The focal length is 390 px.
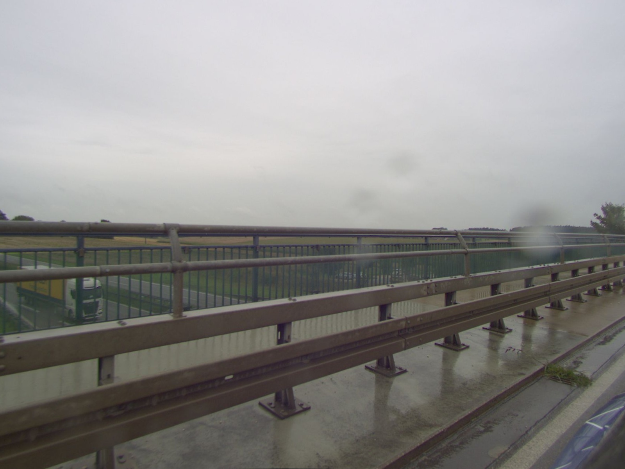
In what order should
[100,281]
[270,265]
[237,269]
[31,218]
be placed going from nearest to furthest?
[31,218]
[100,281]
[237,269]
[270,265]

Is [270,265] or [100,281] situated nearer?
[100,281]

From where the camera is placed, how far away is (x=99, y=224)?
7.27 feet

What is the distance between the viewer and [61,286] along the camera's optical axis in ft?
13.6

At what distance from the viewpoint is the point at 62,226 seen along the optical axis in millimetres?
2084

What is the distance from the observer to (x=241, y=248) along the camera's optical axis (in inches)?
227

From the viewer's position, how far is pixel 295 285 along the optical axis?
21.2 ft

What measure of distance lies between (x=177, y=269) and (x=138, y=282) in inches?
21.3

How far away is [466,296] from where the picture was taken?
8059mm

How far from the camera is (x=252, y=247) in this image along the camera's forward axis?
5.93 metres

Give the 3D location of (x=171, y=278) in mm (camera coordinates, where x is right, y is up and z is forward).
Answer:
(-1867, -556, 5023)

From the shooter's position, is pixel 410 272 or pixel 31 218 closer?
pixel 31 218

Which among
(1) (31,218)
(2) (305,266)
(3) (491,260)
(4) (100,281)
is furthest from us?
(3) (491,260)

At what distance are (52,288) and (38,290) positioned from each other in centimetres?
13

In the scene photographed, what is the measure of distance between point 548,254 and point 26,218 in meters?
16.7

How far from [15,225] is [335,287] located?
5.73 m

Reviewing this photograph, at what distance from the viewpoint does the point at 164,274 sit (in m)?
4.95

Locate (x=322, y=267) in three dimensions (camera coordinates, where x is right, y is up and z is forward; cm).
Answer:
(17, -56, 691)

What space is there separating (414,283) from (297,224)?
620cm

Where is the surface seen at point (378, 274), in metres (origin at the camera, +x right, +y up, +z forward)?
(1.35, -0.80, 8.05)

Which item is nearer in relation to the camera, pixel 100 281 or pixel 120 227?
pixel 120 227

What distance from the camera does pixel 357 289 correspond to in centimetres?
757

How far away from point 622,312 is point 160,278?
7866mm
